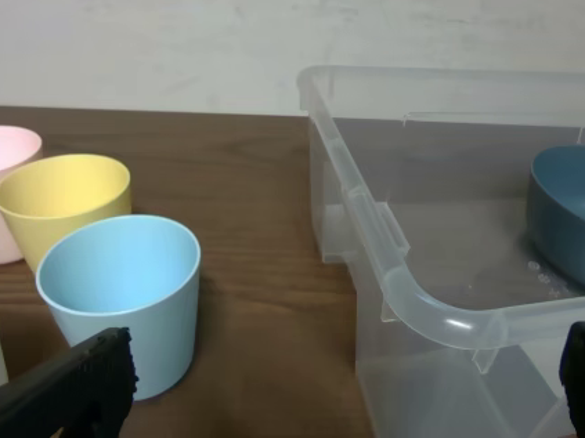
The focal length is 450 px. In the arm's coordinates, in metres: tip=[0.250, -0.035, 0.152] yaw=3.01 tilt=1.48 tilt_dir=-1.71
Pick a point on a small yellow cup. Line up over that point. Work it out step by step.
Small yellow cup: pixel (64, 191)
Where the gripper would land: below the image
Gap right in the image ≈ -0.183 m
Gap up in the image ≈ 0.203 m
Image right, in the arm's axes = (cos(yaw), sin(yaw)) = (cos(3.01), sin(3.01)) = (-0.991, 0.131)
Image up, in the arm's axes = (-sin(yaw), cos(yaw)) = (-0.131, -0.991)
Move = gap right * image right + gap up * image up = -0.183 * (-0.991, 0.131) + 0.203 * (-0.131, -0.991) = (0.155, -0.225) m
New position = tip + move = (0.250, -0.035) + (0.155, -0.225) = (0.405, -0.260) m
Distance to move = sqrt(0.155^2 + (-0.225)^2) = 0.273 m
Lined up already (within 0.02 m)? 0.273 >= 0.02, so no
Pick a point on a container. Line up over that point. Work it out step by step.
Container: pixel (429, 136)
Where the gripper would land: below the image
Gap right in the image ≈ 0.093 m
Gap up in the image ≈ 0.320 m
Image right, in the arm's axes = (cos(yaw), sin(yaw)) = (cos(3.01), sin(3.01)) = (-0.991, 0.131)
Image up, in the arm's axes = (-sin(yaw), cos(yaw)) = (-0.131, -0.991)
Move = gap right * image right + gap up * image up = 0.093 * (-0.991, 0.131) + 0.320 * (-0.131, -0.991) = (-0.134, -0.305) m
New position = tip + move = (0.250, -0.035) + (-0.134, -0.305) = (0.116, -0.340) m
Distance to move = sqrt((-0.134)^2 + (-0.305)^2) = 0.333 m
Lined up already (within 0.02 m)? 0.333 >= 0.02, so no
